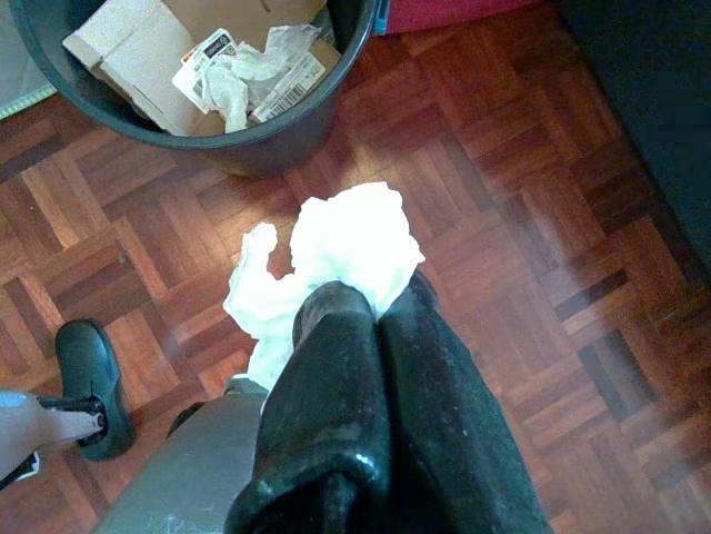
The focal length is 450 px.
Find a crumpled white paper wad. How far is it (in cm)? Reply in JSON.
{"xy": [346, 238], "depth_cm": 8.9}
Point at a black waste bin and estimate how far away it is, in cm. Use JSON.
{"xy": [268, 138], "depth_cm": 38.5}
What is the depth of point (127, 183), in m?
0.627
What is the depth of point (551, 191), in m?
0.657
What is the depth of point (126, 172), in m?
0.626
